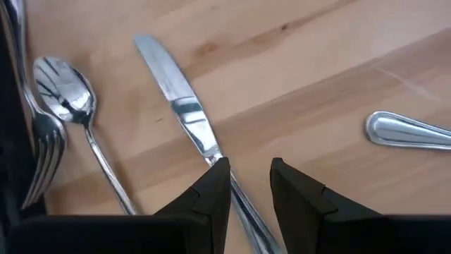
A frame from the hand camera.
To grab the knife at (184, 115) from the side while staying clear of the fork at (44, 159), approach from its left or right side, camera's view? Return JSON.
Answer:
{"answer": "right"}
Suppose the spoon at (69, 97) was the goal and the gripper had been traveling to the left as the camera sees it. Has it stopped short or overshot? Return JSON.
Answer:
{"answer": "stopped short"}
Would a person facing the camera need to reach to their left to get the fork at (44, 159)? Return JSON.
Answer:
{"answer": "no"}
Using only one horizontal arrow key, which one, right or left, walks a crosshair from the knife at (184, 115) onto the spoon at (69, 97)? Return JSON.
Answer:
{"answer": "left"}
